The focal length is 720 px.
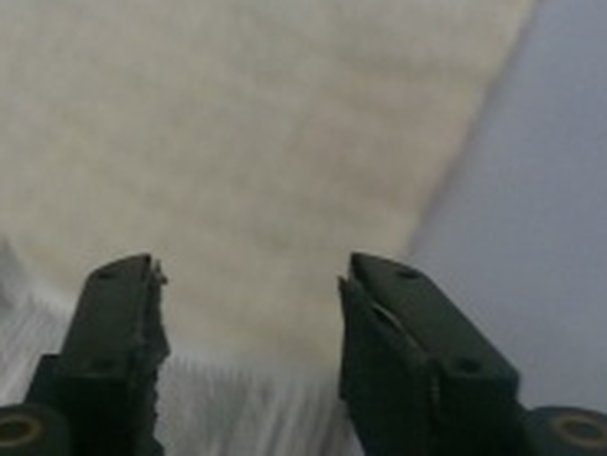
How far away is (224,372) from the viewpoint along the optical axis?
0.439ft

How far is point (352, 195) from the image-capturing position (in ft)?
0.51

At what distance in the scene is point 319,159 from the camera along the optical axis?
0.16 metres

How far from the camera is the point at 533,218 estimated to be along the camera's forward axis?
5.99 inches

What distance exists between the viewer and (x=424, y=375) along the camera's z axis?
0.07m

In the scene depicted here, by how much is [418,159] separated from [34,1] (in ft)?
0.35

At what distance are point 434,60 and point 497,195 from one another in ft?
0.12

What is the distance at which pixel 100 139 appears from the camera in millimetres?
160

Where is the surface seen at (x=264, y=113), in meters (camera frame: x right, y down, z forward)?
(-0.009, -0.026, 0.164)

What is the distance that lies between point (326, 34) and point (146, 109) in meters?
0.05

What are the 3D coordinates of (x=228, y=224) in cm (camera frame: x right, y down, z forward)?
(-1.6, -0.1, 15.0)

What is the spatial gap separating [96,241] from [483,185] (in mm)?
82

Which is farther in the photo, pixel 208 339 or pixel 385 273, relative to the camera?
pixel 208 339

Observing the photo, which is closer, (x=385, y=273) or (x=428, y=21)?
(x=385, y=273)

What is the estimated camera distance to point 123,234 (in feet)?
0.49

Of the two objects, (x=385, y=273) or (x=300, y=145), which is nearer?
(x=385, y=273)

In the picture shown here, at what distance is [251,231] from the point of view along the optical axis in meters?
0.15
